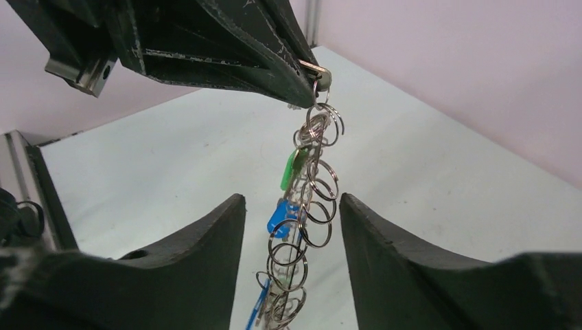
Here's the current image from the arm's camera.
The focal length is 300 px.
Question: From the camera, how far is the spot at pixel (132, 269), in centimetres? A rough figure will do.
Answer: approx. 4 cm

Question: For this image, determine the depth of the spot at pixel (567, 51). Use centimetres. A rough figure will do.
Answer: approx. 46 cm

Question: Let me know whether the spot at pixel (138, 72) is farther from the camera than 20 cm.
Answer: nope

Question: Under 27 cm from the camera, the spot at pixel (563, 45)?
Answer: nope

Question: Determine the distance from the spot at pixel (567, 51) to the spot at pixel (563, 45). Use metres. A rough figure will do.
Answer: approx. 0.01 m

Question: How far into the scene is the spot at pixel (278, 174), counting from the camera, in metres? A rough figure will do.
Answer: approx. 0.51 m

